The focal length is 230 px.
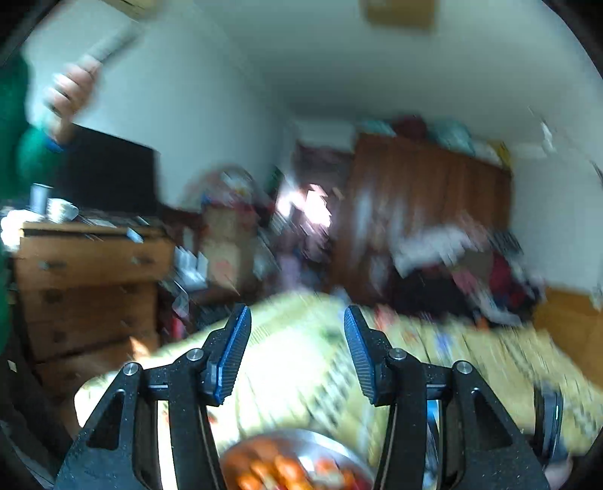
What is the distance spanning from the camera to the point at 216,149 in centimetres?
183.4

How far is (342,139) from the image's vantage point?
2764 millimetres

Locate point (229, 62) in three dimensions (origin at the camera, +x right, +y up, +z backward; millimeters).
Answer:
(-673, 1791, -1575)

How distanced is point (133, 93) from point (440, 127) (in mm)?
2812

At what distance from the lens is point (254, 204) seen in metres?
2.10

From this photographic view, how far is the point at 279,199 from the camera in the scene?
271.6cm

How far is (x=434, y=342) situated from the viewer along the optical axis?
1.12 meters

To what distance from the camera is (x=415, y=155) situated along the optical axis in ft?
6.79

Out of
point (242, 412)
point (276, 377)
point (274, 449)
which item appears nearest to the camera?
point (274, 449)

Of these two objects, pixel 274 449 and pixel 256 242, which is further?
pixel 256 242

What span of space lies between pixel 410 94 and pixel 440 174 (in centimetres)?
88.1

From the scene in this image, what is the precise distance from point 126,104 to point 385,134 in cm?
243.2

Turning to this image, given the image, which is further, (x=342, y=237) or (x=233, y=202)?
(x=342, y=237)

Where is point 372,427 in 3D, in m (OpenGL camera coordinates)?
(0.189, -0.462, -0.458)

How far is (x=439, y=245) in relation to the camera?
5.376 ft

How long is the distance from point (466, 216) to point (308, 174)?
1962 mm

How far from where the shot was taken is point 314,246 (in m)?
2.78
